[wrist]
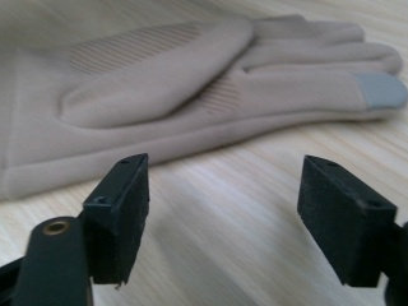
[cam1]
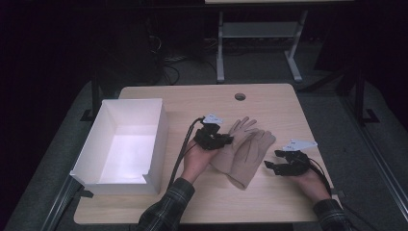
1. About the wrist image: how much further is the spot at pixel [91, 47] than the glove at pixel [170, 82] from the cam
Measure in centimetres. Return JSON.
{"result_cm": 2.2}
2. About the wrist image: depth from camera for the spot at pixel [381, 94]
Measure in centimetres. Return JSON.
{"result_cm": 13.3}
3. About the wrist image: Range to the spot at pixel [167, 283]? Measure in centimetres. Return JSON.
{"result_cm": 10.3}
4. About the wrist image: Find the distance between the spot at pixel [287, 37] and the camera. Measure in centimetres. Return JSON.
{"result_cm": 15.8}
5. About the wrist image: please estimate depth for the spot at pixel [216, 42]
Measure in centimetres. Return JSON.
{"result_cm": 14.3}
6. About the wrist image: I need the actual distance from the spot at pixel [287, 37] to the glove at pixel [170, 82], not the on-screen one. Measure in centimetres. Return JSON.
{"result_cm": 7.6}
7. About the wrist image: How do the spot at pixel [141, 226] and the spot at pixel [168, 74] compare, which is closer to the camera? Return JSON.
{"result": "spot at pixel [141, 226]"}
